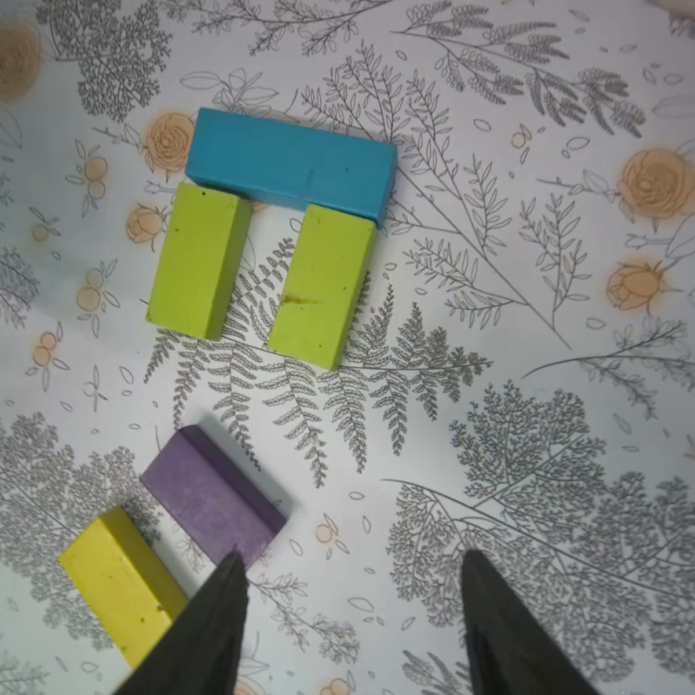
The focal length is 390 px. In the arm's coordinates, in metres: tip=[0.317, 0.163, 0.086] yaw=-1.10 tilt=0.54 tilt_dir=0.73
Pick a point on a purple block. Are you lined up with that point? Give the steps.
Purple block: at (194, 479)
Spot straight below the gripper: (376, 486)
Gap right in the picture ≈ -0.077 m
Gap up in the picture ≈ 0.002 m
Picture right, in the arm's axes = (cos(yaw), sin(yaw)) = (cos(-1.10), sin(-1.10)) = (0.454, -0.891)
Picture up, in the arm's axes = (-sin(yaw), cos(yaw)) = (0.891, 0.454)
Move = gap right · picture right + gap up · picture up = -0.077 · (0.454, -0.891) + 0.002 · (0.891, 0.454) = (-0.033, 0.070) m
New position = tip + move = (0.317, 0.163) + (-0.033, 0.070) = (0.284, 0.233) m
Length of the move = √((-0.033)² + 0.070²) = 0.077 m
Lined up (within 0.02 m)? 0.077 ≥ 0.02, so no
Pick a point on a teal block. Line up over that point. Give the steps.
Teal block: at (275, 163)
Spot straight below the gripper: (376, 486)
Gap right in the picture ≈ -0.043 m
Gap up in the picture ≈ 0.129 m
Picture right, in the arm's axes = (cos(yaw), sin(yaw)) = (cos(-1.10), sin(-1.10)) = (0.454, -0.891)
Picture up, in the arm's axes = (-sin(yaw), cos(yaw)) = (0.891, 0.454)
Move = gap right · picture right + gap up · picture up = -0.043 · (0.454, -0.891) + 0.129 · (0.891, 0.454) = (0.095, 0.097) m
New position = tip + move = (0.317, 0.163) + (0.095, 0.097) = (0.412, 0.260) m
Length of the move = √(0.095² + 0.097²) = 0.136 m
Lined up already (within 0.02 m)? 0.136 ≥ 0.02, so no
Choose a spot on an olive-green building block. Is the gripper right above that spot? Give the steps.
Olive-green building block: at (209, 220)
Spot straight below the gripper: (376, 486)
Gap right in the picture ≈ -0.073 m
Gap up in the picture ≈ 0.107 m
Picture right, in the arm's axes = (cos(yaw), sin(yaw)) = (cos(-1.10), sin(-1.10)) = (0.454, -0.891)
Picture up, in the arm's axes = (-sin(yaw), cos(yaw)) = (0.891, 0.454)
Move = gap right · picture right + gap up · picture up = -0.073 · (0.454, -0.891) + 0.107 · (0.891, 0.454) = (0.062, 0.114) m
New position = tip + move = (0.317, 0.163) + (0.062, 0.114) = (0.379, 0.277) m
Length of the move = √(0.062² + 0.114²) = 0.130 m
Lined up (within 0.02 m)? 0.130 ≥ 0.02, so no
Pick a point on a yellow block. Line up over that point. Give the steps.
Yellow block: at (124, 582)
Spot straight below the gripper: (376, 486)
Gap right in the picture ≈ -0.110 m
Gap up in the picture ≈ -0.042 m
Picture right, in the arm's axes = (cos(yaw), sin(yaw)) = (cos(-1.10), sin(-1.10)) = (0.454, -0.891)
Picture up, in the arm's axes = (-sin(yaw), cos(yaw)) = (0.891, 0.454)
Move = gap right · picture right + gap up · picture up = -0.110 · (0.454, -0.891) + (-0.042) · (0.891, 0.454) = (-0.087, 0.079) m
New position = tip + move = (0.317, 0.163) + (-0.087, 0.079) = (0.230, 0.242) m
Length of the move = √((-0.087)² + 0.079²) = 0.118 m
Lined up already (within 0.02 m)? 0.118 ≥ 0.02, so no
